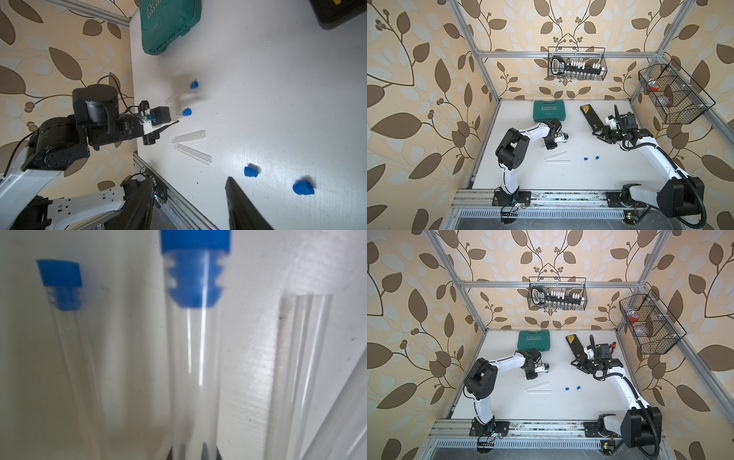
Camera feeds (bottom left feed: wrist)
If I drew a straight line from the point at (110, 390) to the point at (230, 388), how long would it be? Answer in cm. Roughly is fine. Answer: 7 cm
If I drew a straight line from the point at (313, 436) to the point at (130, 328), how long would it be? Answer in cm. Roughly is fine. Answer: 13 cm
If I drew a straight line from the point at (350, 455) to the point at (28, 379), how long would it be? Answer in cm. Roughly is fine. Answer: 22 cm
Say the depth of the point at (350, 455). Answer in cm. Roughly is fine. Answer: 10 cm
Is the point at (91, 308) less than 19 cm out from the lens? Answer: yes
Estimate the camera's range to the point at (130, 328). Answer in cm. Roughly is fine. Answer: 10 cm
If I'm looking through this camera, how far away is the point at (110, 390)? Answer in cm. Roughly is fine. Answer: 11 cm
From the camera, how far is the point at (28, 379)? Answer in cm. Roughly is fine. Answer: 11 cm
